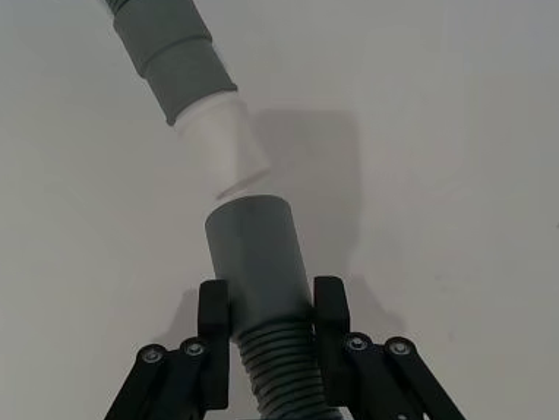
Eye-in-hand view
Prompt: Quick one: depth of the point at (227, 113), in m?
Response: ~0.159 m.

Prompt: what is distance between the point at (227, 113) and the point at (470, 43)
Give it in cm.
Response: ~13.7 cm.

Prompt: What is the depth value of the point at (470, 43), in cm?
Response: ~24.9 cm.

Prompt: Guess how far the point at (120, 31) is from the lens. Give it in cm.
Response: ~15.7 cm.

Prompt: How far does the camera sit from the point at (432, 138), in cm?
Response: ~22.8 cm.

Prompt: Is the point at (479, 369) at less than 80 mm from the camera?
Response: No.

